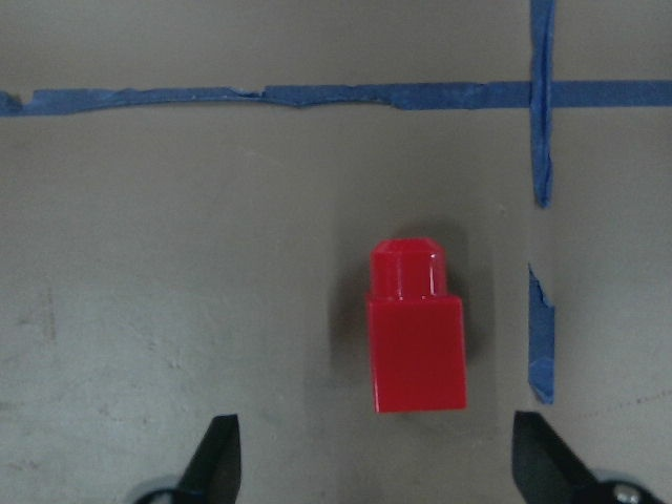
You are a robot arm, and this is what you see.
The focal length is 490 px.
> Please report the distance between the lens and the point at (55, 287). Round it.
Looks like 19 centimetres.
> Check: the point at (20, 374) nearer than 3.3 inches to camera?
no
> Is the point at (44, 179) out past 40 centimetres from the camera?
no
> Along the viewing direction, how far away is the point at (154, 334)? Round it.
Approximately 19 centimetres.
